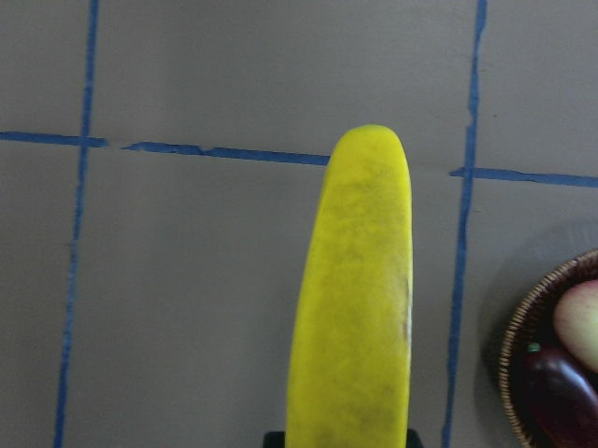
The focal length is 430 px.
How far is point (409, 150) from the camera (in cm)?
43.1
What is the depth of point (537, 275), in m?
0.420
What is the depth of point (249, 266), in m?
0.442
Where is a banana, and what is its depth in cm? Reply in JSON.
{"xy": [348, 389], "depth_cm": 12.1}
